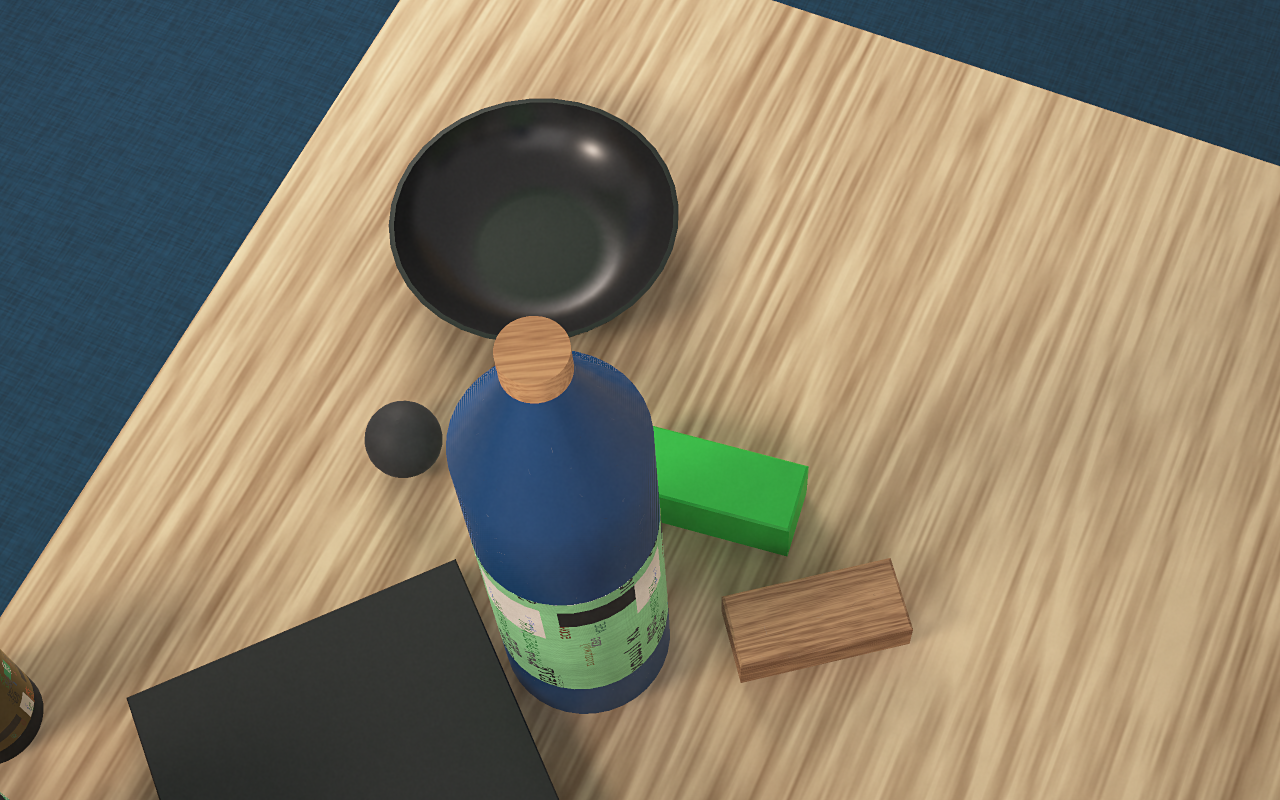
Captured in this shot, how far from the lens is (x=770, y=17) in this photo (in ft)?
3.836

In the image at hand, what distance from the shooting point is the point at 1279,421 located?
1.023 metres

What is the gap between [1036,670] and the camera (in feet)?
3.157

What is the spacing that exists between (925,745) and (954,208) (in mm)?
330

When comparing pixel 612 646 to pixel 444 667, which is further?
pixel 444 667

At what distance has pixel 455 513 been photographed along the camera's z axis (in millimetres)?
1019

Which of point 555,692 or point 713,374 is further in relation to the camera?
point 713,374

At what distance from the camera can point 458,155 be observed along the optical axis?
1.103 m

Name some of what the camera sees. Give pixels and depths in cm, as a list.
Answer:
- bottle (564, 518): 75.2 cm

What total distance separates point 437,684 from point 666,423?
7.86 inches

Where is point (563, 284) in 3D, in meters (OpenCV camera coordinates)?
(-0.045, -0.068, 1.079)

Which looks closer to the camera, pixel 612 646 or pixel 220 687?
pixel 612 646

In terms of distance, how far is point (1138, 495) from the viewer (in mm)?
1006

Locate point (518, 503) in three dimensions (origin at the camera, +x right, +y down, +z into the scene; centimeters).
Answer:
(-4.9, 4.2, 74.9)

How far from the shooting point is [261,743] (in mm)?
940

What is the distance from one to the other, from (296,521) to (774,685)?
0.279 meters

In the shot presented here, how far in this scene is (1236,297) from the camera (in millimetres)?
1060

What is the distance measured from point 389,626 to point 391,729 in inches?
2.20
